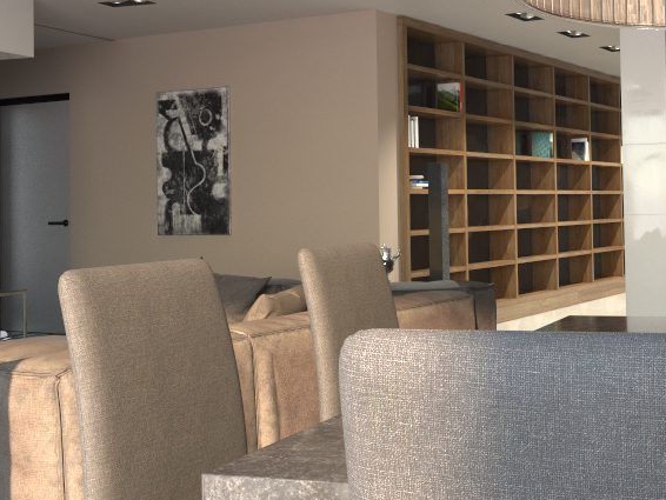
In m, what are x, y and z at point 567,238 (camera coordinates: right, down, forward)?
(2.51, -0.11, 10.99)

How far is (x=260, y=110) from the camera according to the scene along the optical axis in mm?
8262

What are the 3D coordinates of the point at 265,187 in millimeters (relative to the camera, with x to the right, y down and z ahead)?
(-508, -487, 8267)

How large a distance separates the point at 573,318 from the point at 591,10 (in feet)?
3.01

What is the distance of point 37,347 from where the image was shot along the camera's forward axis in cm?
533

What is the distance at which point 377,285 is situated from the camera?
2.49 metres

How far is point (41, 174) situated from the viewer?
32.2 feet

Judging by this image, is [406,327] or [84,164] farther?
[84,164]

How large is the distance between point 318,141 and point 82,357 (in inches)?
252

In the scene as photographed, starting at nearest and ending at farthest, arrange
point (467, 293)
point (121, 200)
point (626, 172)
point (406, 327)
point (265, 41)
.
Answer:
point (406, 327), point (467, 293), point (626, 172), point (265, 41), point (121, 200)

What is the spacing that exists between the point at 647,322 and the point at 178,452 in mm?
1175

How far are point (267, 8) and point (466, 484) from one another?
721 cm

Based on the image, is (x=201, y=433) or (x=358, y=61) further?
(x=358, y=61)

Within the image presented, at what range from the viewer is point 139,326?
5.66 feet

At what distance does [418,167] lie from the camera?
8524mm

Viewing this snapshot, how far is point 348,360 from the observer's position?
740 millimetres

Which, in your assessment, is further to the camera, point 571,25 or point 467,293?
point 571,25

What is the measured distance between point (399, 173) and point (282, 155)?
93cm

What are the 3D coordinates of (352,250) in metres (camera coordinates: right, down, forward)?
(0.05, 0.00, 2.44)

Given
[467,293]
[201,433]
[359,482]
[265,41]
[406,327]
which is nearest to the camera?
[359,482]

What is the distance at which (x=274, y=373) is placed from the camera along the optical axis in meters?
3.44

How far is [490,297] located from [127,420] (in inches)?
126

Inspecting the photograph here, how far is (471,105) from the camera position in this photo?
924 centimetres
